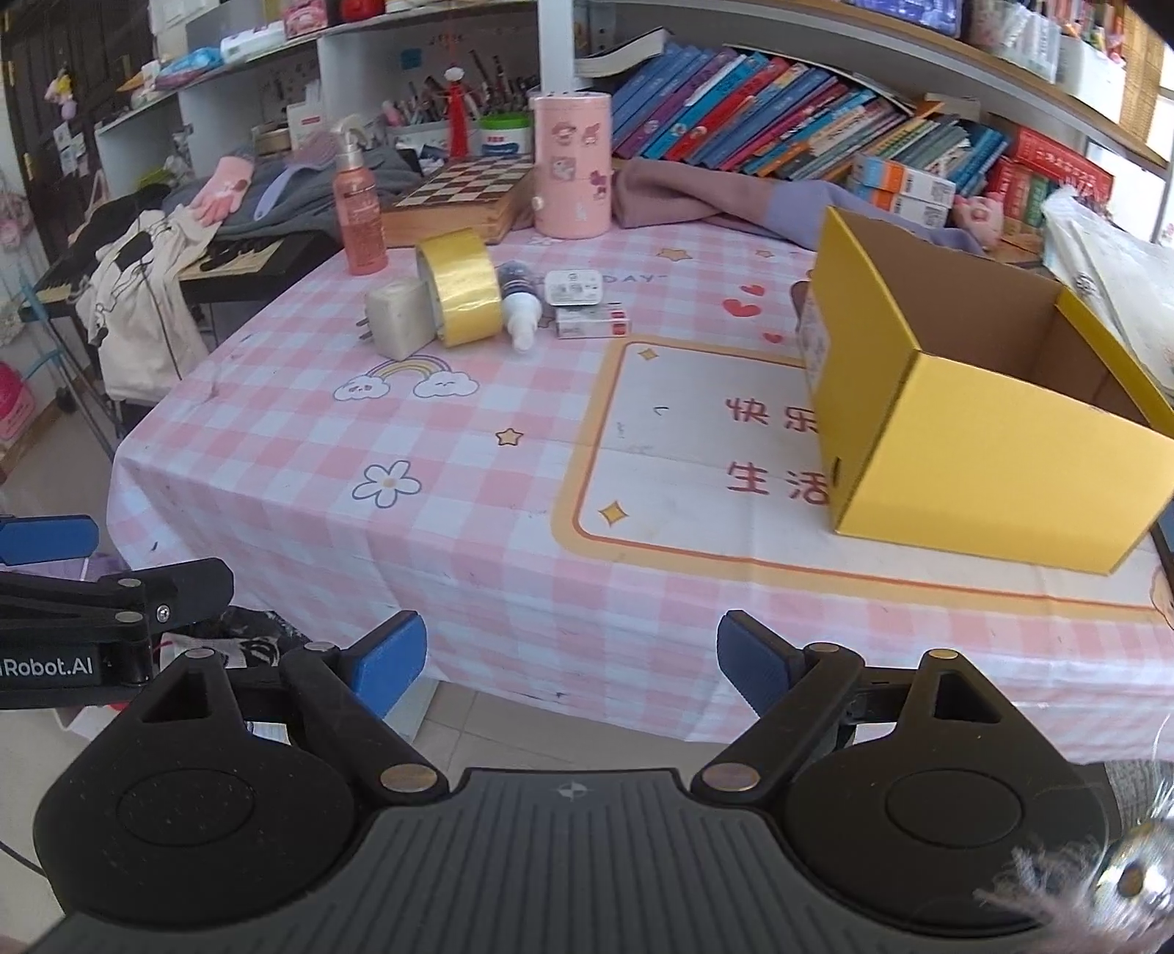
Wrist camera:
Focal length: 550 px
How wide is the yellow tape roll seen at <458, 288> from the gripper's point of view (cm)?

4.7 centimetres, roughly.

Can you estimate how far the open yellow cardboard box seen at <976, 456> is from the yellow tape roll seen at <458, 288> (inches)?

Around 12.9 inches, point to point.

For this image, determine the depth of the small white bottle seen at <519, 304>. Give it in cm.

38.7 centimetres from the camera.

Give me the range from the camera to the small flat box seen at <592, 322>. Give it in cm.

It's about 39.7 centimetres away.

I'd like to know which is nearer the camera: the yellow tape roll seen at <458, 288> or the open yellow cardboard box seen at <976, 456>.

That would be the open yellow cardboard box.

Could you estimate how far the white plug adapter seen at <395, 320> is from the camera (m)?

Around 0.365 metres.

